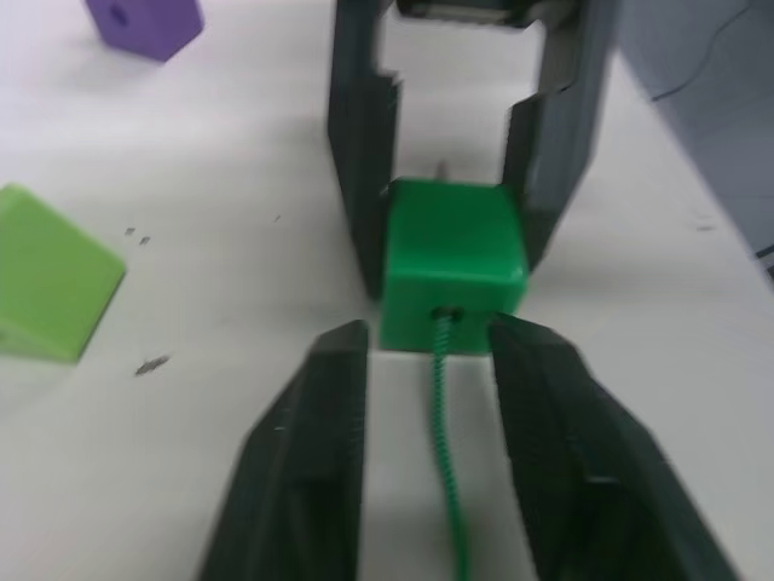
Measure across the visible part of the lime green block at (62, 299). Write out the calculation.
Real size ≈ 3.3 cm
Endpoints: (62, 218), (62, 360)
Size in pixels = 360 − 218 = 142 px
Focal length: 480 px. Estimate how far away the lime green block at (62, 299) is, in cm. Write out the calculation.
Depth = focal length × real size / size in pixels = 480 × 3.3 / 142 = 11.2 cm
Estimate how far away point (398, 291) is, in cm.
9.8
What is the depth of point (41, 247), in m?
0.104
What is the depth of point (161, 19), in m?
0.171
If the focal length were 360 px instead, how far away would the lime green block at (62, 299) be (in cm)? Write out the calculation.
Depth = focal length × real size / size in pixels = 360 × 3.3 / 142 = 8.4 cm
